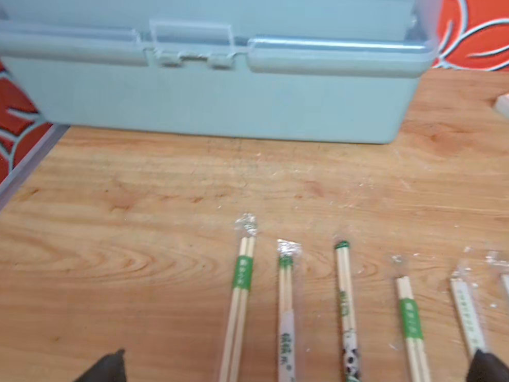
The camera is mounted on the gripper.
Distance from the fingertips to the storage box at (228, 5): 10.9 in.
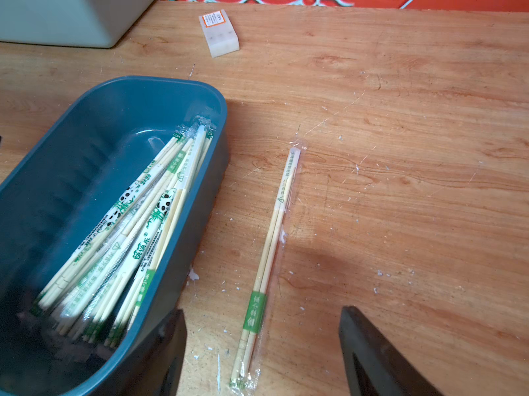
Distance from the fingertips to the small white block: 15.4 in.
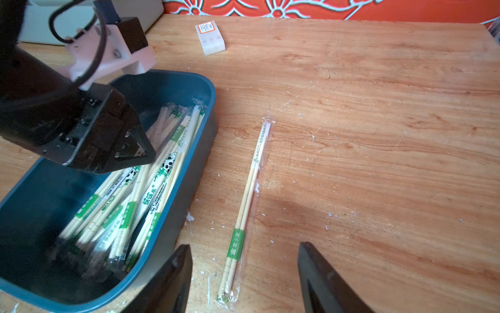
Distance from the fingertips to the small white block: 16.7 in.
